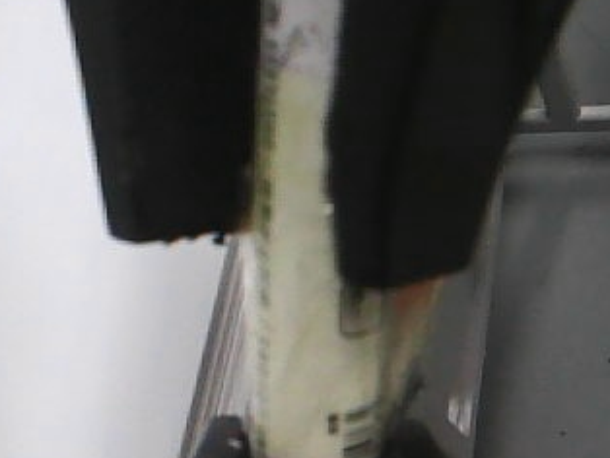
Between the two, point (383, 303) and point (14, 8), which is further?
point (14, 8)

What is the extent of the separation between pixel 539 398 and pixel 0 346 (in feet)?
3.03

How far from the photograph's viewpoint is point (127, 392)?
27.3 centimetres

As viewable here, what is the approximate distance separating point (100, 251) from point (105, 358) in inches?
1.22

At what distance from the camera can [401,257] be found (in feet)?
0.27

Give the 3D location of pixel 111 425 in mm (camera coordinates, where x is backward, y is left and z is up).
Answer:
(-269, 54, -55)

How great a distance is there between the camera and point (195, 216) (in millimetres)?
89

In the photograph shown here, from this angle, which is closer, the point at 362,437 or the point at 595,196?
the point at 362,437

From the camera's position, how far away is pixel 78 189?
11.09 inches

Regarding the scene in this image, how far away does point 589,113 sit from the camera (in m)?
1.18

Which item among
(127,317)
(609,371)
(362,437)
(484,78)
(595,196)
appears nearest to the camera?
(484,78)

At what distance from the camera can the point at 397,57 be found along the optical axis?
0.07 m

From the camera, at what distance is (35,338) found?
0.27m

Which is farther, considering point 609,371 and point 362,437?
point 609,371

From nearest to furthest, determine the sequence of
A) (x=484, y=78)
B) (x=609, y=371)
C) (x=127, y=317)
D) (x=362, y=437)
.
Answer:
1. (x=484, y=78)
2. (x=362, y=437)
3. (x=127, y=317)
4. (x=609, y=371)

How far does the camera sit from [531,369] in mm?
1115

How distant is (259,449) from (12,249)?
7.37 inches

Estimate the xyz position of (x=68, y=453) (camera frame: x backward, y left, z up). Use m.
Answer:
(-0.263, 0.064, -0.061)

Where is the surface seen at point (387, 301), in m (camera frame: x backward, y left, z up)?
(-0.090, -0.008, -0.007)

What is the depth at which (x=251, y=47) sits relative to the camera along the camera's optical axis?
82mm

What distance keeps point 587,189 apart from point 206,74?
1.16 metres

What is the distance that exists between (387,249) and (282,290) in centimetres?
1.2
